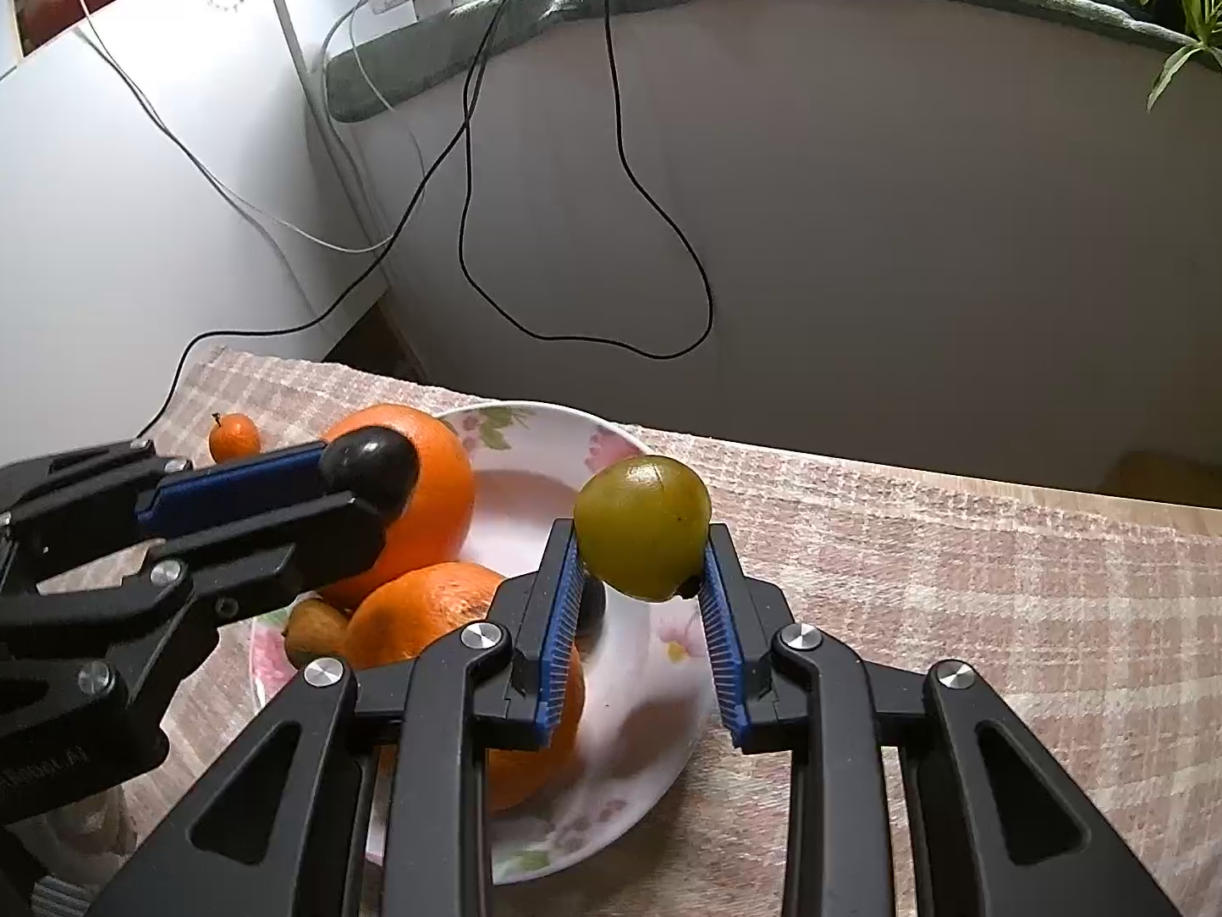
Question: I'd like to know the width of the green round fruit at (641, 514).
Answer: Roughly 29 mm.

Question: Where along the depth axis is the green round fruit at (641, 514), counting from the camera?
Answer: That's 106 mm.

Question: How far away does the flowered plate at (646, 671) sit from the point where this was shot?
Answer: Approximately 139 mm.

